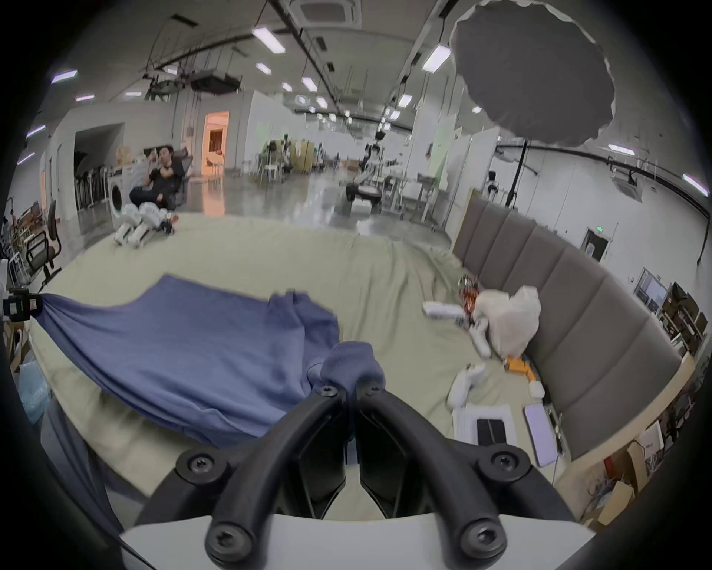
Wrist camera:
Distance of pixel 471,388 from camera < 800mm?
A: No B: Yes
B
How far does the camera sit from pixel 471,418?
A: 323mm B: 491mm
A
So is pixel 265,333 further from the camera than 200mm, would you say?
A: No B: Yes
B
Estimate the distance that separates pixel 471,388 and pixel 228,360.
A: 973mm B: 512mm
B
